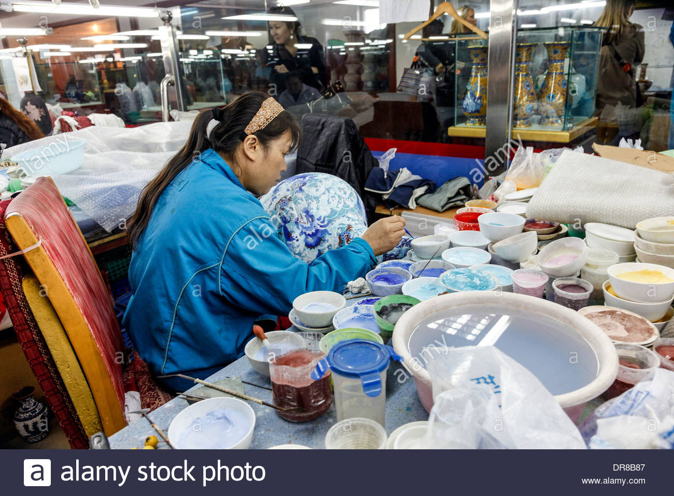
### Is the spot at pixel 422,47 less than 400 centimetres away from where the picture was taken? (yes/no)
Yes.

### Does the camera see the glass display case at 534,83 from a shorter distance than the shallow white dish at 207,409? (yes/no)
No.

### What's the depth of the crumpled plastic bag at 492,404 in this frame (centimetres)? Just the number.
73.3

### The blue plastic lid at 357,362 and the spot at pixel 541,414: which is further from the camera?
blue plastic lid at 357,362

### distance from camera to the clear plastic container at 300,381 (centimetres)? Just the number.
90.8

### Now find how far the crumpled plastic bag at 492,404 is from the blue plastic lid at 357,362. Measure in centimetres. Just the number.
19.8

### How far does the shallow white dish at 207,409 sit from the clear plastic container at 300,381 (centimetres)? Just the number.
15.1

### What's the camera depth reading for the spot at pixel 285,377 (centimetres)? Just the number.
91.6

